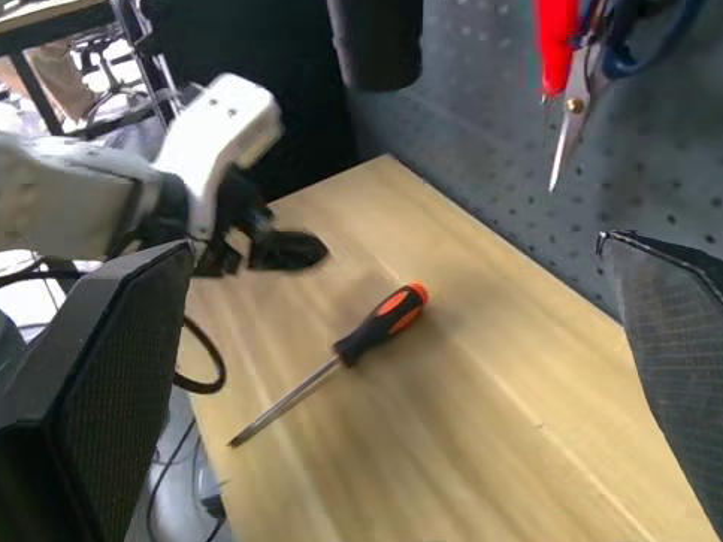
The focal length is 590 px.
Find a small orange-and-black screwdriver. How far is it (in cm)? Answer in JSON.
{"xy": [402, 308], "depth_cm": 44.1}
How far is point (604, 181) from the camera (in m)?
0.40
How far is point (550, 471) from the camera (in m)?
0.34
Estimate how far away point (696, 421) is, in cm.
7.7
